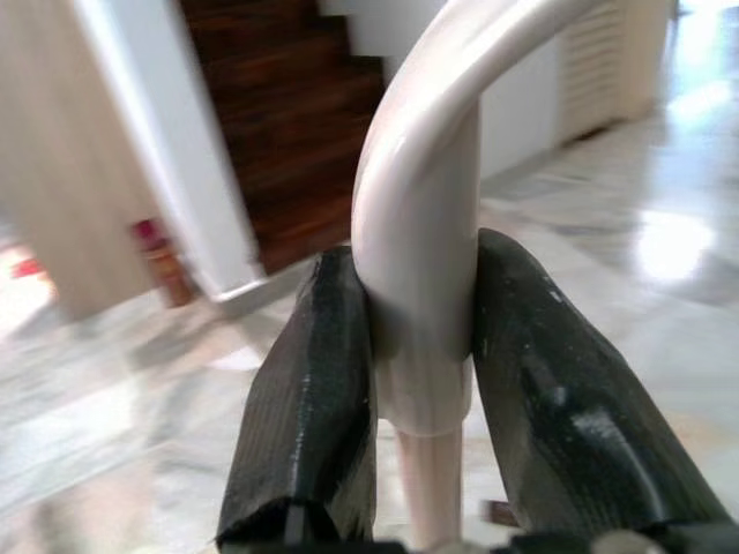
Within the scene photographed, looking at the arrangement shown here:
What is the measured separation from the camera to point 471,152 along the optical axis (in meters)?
0.07

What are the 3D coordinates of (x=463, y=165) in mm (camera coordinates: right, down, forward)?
(14, -15, 69)

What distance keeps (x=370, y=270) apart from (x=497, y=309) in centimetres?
2.1

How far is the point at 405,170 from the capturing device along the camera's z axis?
6.4cm

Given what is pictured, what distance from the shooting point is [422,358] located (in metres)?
0.09

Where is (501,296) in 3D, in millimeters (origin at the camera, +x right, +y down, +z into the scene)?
(20, 4, 72)

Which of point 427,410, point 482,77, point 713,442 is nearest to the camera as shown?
point 482,77

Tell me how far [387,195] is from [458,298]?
0.02 meters

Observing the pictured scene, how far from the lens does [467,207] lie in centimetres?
7.2

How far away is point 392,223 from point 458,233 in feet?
0.03

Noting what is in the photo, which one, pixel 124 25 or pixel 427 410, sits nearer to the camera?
pixel 427 410

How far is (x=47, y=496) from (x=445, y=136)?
1229 millimetres

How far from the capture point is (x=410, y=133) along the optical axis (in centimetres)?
6.1

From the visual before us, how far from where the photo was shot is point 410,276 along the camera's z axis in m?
0.07

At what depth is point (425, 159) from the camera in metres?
0.06

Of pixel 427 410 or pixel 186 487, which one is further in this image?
pixel 186 487

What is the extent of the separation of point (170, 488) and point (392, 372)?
1.03 metres

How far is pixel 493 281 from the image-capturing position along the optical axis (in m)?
0.08

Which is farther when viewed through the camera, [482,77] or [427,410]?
[427,410]

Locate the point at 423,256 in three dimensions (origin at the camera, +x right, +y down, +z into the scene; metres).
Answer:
(0.008, -0.002, 0.071)

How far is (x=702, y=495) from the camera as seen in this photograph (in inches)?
2.27

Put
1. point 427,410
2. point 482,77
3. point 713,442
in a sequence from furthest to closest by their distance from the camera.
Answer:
1. point 713,442
2. point 427,410
3. point 482,77
